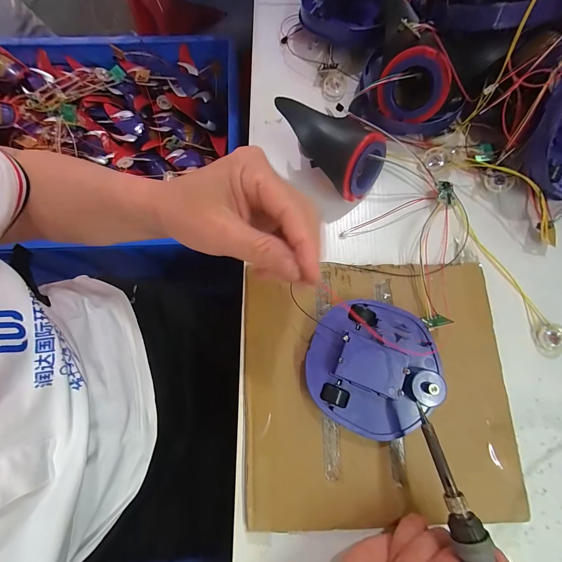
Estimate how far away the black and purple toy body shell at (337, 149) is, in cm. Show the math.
Endpoints: (276, 97), (369, 191)
Physical size ≈ 11.9 cm
Size in pixels = sqrt((369 - 276)^2 + (191 - 97)^2) = 132 px
Focal length ≈ 280 px
Distance from the camera = focal length * physical size / size in pixels = 280 * 11.9 / 132 = 25.2 cm
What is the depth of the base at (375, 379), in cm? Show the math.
Endpoints: (304, 371), (442, 371)
Physical size ≈ 11.5 cm
Size in pixels = 442 - 304 = 138 px
Distance from the camera = focal length * physical size / size in pixels = 280 * 11.5 / 138 = 23.3 cm
